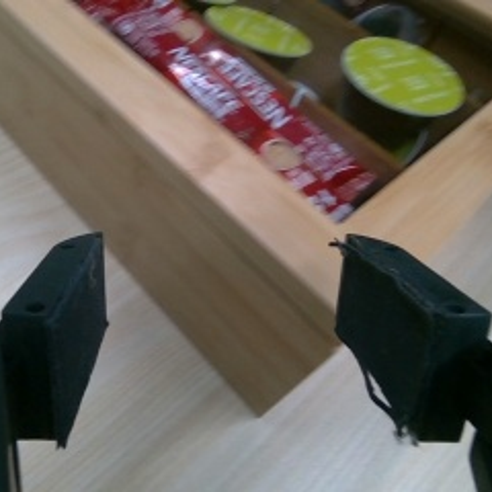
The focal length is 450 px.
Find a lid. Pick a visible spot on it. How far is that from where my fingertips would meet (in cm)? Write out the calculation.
Where the fingertips would meet: pixel (224, 275), depth ≈ 11.4 cm
Lid: pixel (398, 74), depth ≈ 18.9 cm
Forward = object depth - fingertip depth = 18.9 - 11.4 = 7.5 cm
Right of the fingertips ≈ 8.1 cm
Down from the fingertips ≈ -8.1 cm
Straight-line distance = √(forward² + right² + down²) = √(7.5² + 8.1² + (-8.1)²) = 13.7 cm
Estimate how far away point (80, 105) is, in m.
0.163
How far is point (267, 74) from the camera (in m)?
0.190
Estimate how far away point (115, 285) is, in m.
0.206
